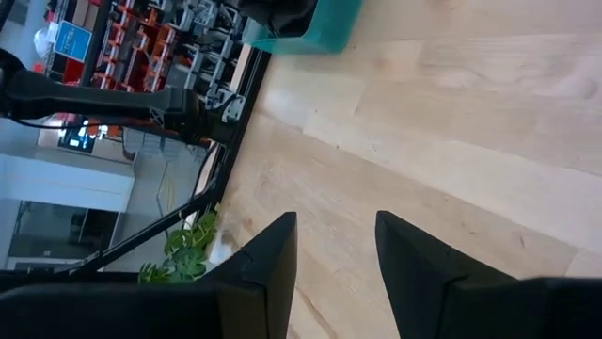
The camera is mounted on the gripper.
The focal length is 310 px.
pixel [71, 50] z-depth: 71.7 in.
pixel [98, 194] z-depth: 187.7 in.
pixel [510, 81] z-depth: 9.5 in.
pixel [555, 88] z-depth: 8.5 in.
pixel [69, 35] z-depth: 70.5 in.
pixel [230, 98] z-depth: 26.2 in.
